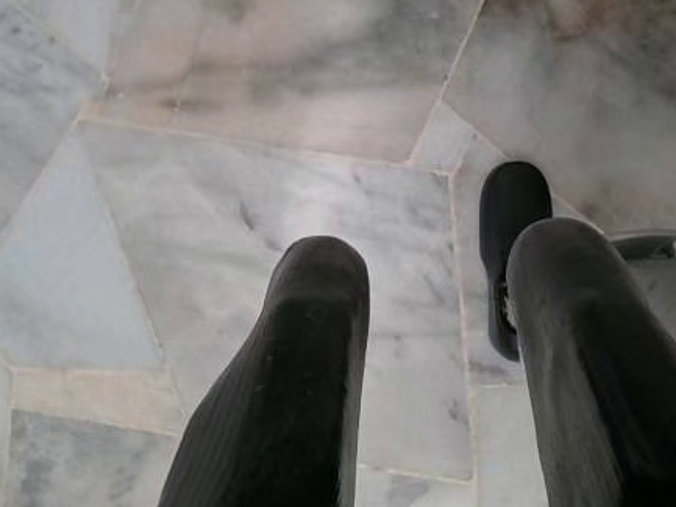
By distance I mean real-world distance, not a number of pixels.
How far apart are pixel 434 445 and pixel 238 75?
1.418 ft

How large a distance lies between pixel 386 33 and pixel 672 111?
29.3 cm

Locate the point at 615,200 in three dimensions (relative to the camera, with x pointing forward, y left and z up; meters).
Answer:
(0.608, -0.278, 0.053)

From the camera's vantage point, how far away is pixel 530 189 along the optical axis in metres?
0.594

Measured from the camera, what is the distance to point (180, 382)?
0.699m

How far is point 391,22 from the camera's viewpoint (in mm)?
619

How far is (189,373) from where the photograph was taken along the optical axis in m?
0.696

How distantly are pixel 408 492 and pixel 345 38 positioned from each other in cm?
47.5

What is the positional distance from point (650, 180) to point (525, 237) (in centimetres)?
56.7

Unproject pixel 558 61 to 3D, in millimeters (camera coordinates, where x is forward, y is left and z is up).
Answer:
(601, -217, 189)

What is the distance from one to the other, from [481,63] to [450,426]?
1.224ft

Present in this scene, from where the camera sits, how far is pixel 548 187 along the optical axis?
0.616 m

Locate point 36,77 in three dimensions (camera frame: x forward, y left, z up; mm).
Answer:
(679, 310, 183)

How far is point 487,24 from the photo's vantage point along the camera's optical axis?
0.607 meters

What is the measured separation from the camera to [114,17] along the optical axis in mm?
659

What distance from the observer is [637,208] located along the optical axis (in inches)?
23.84

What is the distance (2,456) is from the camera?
0.742 m

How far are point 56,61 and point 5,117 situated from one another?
82mm
